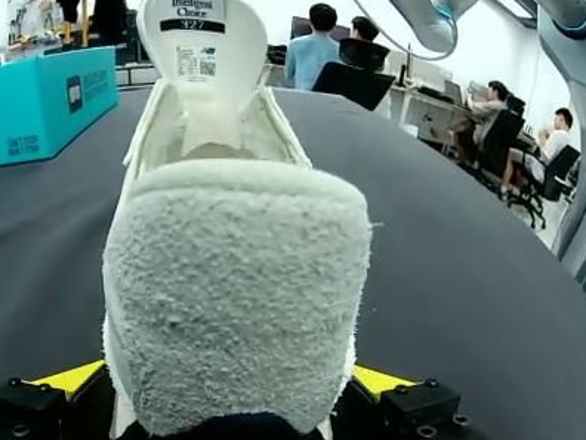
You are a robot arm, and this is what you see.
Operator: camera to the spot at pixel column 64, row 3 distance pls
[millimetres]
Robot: It's about 1341 millimetres away.
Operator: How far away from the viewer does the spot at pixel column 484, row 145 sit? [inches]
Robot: Roughly 107.6 inches from the viewpoint.
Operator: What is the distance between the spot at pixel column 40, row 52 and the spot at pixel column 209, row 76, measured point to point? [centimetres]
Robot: Around 339.4 centimetres, point to point.
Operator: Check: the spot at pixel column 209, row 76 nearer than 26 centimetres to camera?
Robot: yes
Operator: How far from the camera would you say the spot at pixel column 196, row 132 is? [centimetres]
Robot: 13.8 centimetres or so.
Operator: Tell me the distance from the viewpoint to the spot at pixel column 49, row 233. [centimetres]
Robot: The depth is 18.8 centimetres.
